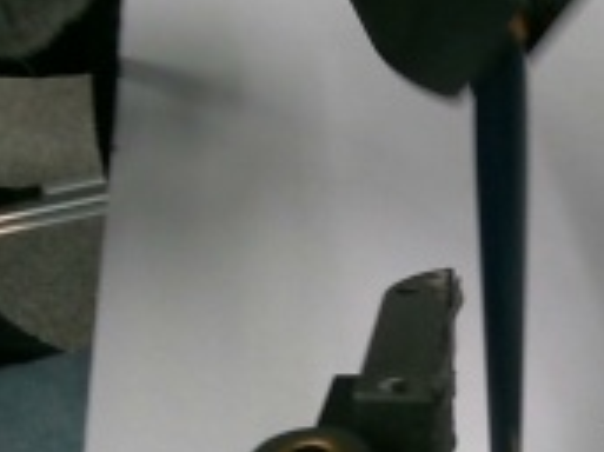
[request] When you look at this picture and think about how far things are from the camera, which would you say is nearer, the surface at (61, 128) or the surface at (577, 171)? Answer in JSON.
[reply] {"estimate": "surface at (577, 171)"}
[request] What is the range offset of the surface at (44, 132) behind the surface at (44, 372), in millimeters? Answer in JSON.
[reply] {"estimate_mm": 1044}
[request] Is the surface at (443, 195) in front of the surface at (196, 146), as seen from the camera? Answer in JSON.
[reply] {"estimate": true}
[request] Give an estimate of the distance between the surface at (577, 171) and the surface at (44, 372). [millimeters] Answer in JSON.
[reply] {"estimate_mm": 240}
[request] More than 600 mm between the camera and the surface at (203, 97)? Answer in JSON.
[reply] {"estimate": false}
